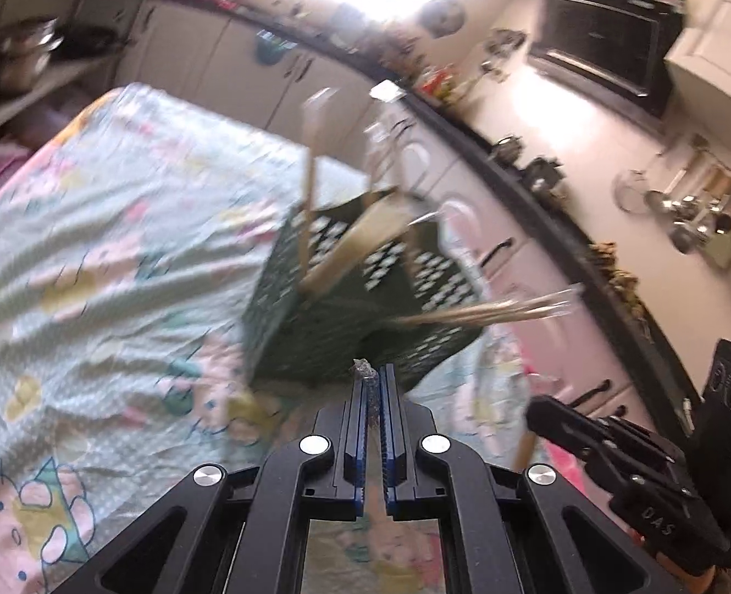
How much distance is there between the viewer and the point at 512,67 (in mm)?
1464

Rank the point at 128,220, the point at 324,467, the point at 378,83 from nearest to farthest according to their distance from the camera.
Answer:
the point at 324,467 → the point at 128,220 → the point at 378,83

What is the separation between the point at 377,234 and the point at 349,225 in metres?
0.131

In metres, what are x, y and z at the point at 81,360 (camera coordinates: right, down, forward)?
(-0.195, 0.043, 0.169)

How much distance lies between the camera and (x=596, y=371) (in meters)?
0.504

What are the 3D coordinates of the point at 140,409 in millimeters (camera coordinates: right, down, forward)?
(-148, 74, 178)

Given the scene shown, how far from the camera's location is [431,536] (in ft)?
0.749

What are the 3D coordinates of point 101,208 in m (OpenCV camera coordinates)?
(-0.264, -0.089, 0.254)

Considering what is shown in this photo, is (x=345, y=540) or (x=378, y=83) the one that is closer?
(x=345, y=540)

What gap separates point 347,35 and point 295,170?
5.613 ft

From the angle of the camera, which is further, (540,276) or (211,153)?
(540,276)

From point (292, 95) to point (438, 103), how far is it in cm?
68.6

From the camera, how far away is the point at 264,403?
23.8 cm

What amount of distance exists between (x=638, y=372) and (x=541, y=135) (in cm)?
127.7

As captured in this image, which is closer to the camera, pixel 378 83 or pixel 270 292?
pixel 270 292

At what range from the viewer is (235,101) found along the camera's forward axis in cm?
132.6

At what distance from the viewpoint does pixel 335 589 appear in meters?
0.163

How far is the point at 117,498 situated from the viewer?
0.436ft

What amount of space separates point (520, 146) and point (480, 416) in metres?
1.173

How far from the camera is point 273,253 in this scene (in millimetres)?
236

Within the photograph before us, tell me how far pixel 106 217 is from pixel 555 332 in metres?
0.731

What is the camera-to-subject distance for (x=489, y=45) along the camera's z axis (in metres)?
1.611

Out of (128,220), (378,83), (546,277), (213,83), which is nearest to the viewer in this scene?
(128,220)
